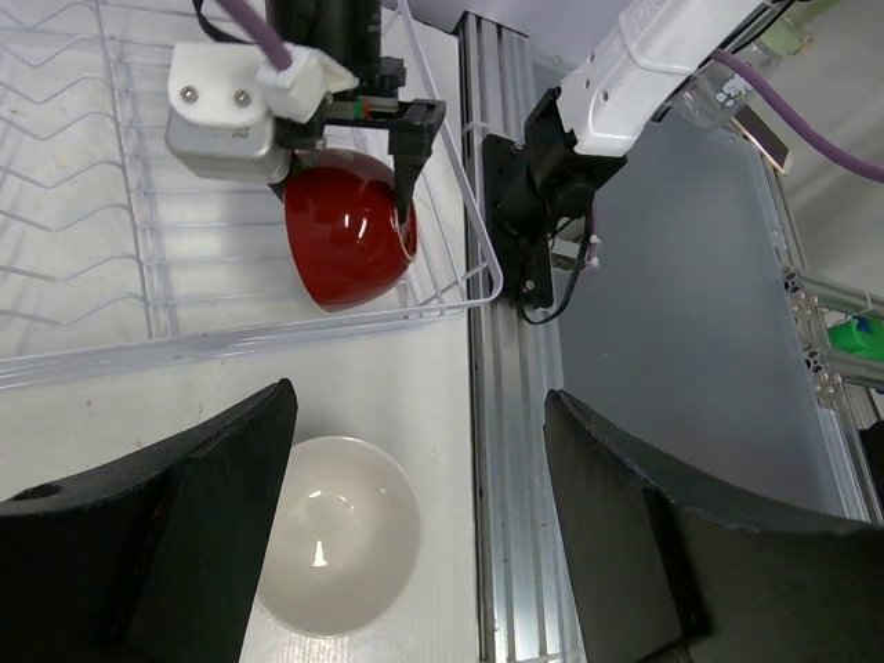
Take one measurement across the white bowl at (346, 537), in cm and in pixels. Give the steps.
Actual span ≈ 11.9 cm
Opposite edges: (320, 637), (369, 444)
Span in pixels = √((369 - 320)² + (637 - 444)²) = 199 px
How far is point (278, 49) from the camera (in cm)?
19.5
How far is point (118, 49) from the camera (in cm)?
44.5
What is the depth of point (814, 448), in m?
0.670
